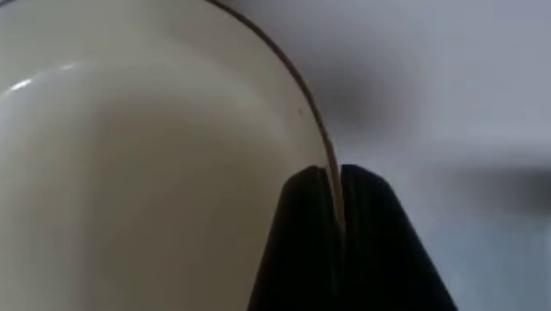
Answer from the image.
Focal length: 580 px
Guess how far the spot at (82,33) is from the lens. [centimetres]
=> 16.1 cm
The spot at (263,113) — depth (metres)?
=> 0.148 m
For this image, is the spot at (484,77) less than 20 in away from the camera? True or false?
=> True
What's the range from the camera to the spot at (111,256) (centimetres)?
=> 15.3 cm
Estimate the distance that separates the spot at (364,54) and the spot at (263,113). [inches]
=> 3.6 in
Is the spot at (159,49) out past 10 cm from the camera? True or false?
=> True
